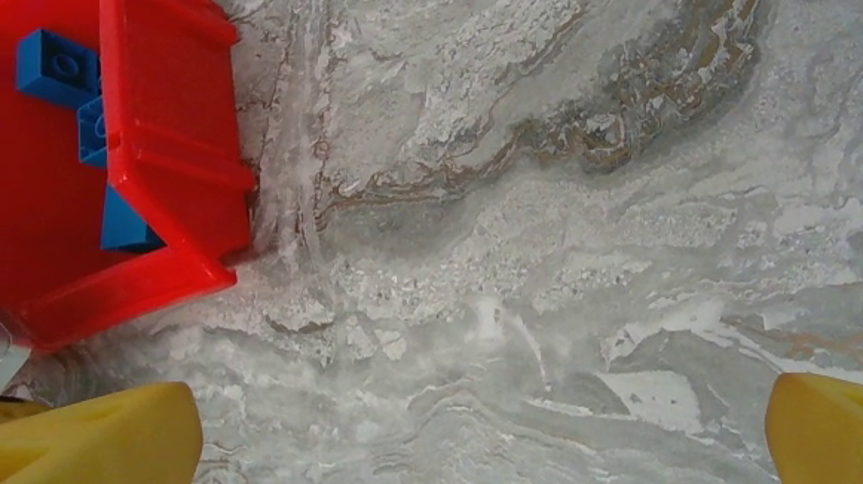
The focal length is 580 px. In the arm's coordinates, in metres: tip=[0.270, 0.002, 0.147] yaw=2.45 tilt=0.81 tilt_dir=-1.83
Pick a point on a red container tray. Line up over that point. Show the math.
Red container tray: pixel (164, 39)
Where the gripper would land: (630, 373)
Gap right in the picture ≈ -0.194 m
Gap up in the picture ≈ 0.154 m
Picture right, in the arm's axes = (cos(yaw), sin(yaw)) = (cos(2.45), sin(2.45)) = (-0.770, 0.638)
Picture up, in the arm's axes = (-sin(yaw), cos(yaw)) = (-0.638, -0.770)
Move = gap right × picture right + gap up × picture up = -0.194 × (-0.770, 0.638) + 0.154 × (-0.638, -0.770) = (0.051, -0.242) m
Goal = tip + move = (0.270, 0.002) + (0.051, -0.242) = (0.321, -0.240) m
Distance to move = √(0.051² + (-0.242)²) = 0.247 m
Lined up before the move (within 0.02 m)? 0.247 ≥ 0.02, so no
